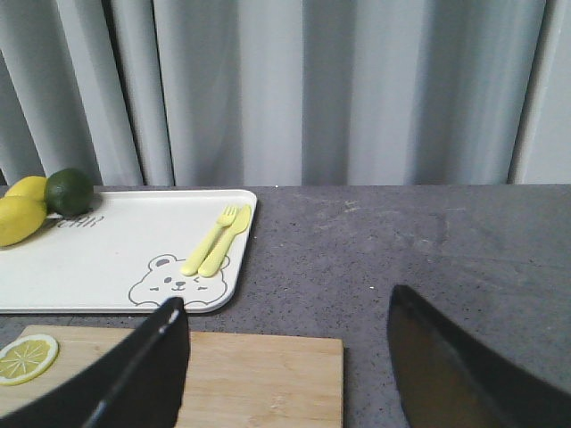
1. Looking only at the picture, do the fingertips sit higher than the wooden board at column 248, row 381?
Yes.
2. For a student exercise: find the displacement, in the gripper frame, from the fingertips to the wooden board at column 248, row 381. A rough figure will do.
Travel 3 centimeters to the left, 21 centimeters down and 20 centimeters forward.
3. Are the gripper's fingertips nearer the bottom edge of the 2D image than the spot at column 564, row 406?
No.
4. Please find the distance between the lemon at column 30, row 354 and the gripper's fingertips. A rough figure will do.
Distance is 40 centimeters.
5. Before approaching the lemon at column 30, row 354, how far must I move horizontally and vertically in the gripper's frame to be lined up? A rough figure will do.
To line the gripper up with the lemon at column 30, row 354 in its own frame, it should move 24 centimeters to the left and 21 centimeters down.
